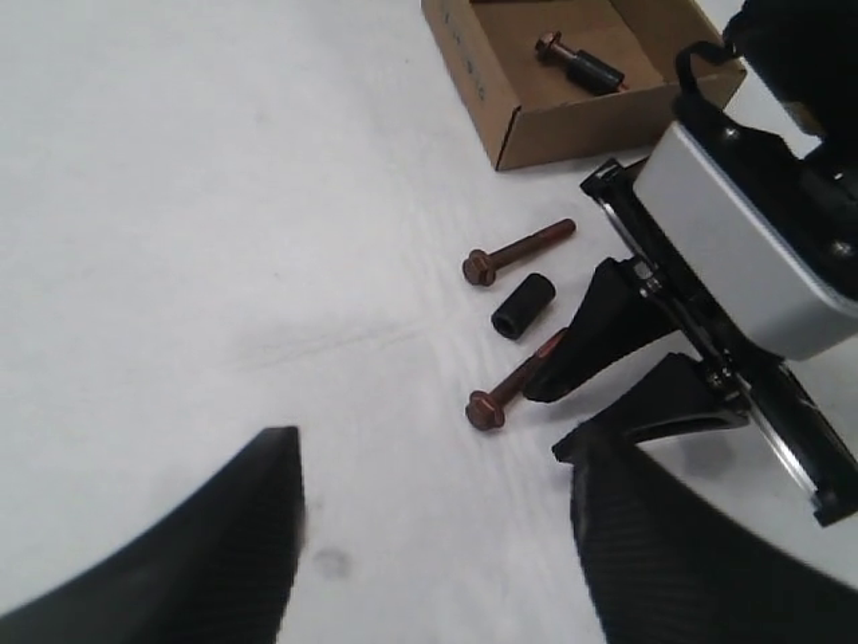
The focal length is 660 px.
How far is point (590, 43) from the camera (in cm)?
46.1
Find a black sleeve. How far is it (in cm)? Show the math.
Position in the image: (523, 303)
Edges: (499, 334), (547, 278)
Apparent size = √((547 - 499)² + (334 - 278)²) = 74 px
Physical size ≈ 3.9 cm
Depth = focal length × physical size / apparent size = 660 × 3.9 / 74 = 34.8 cm
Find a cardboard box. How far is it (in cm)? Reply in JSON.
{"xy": [516, 113], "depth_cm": 35.5}
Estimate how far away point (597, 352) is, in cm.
26.7
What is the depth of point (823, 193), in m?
0.188
